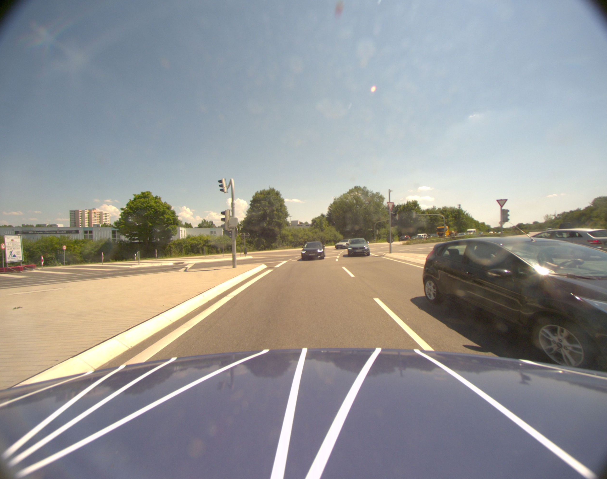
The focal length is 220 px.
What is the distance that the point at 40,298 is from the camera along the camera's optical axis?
7.71m

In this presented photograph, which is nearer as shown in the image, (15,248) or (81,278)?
(81,278)

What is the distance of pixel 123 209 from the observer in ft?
115

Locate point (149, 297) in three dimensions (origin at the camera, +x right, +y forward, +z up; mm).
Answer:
(-4646, 6635, -1749)

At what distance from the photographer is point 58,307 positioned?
20.1 feet

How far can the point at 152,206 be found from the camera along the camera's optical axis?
3539cm

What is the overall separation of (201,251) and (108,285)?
33109 mm

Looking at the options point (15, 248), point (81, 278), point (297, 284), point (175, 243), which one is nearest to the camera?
point (297, 284)

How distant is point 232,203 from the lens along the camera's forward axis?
1233 centimetres

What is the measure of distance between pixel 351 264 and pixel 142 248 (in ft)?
127

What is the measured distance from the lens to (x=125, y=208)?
35.1 meters

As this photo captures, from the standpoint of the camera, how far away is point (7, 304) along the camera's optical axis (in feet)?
23.2

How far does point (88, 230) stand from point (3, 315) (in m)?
79.9

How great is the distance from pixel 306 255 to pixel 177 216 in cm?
3342

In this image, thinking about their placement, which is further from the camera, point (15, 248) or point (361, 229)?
point (361, 229)

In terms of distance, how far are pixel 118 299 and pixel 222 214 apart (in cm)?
658

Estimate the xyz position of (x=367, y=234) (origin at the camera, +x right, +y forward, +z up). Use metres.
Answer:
(17.83, 60.26, 1.44)

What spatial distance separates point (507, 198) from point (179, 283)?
83.1ft

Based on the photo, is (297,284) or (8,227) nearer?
(297,284)

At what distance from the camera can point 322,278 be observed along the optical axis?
350 inches

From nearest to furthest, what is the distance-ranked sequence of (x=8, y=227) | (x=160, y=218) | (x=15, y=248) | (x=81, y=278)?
1. (x=81, y=278)
2. (x=15, y=248)
3. (x=160, y=218)
4. (x=8, y=227)

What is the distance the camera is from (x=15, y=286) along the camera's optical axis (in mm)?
13194

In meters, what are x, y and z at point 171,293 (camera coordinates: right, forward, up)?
(-4.15, 6.90, -1.71)
